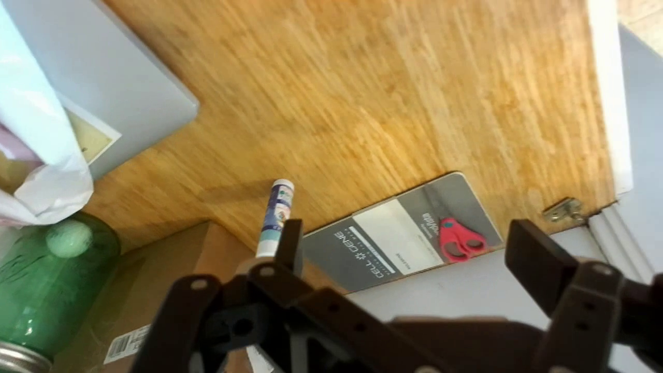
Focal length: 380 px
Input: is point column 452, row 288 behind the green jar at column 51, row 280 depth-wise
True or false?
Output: True.
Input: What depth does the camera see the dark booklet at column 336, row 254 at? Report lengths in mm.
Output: Estimated at 464 mm.
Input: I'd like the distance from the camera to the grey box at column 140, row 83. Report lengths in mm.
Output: The depth is 304 mm.
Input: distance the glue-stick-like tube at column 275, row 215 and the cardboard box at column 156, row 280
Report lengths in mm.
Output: About 160 mm apart.
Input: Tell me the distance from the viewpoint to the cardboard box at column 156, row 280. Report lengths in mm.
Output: 400 mm or so.
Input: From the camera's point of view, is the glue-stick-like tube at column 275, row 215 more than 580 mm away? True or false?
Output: False.
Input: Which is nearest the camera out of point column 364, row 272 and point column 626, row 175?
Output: Should be point column 626, row 175.
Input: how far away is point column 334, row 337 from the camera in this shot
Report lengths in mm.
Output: 82 mm from the camera.
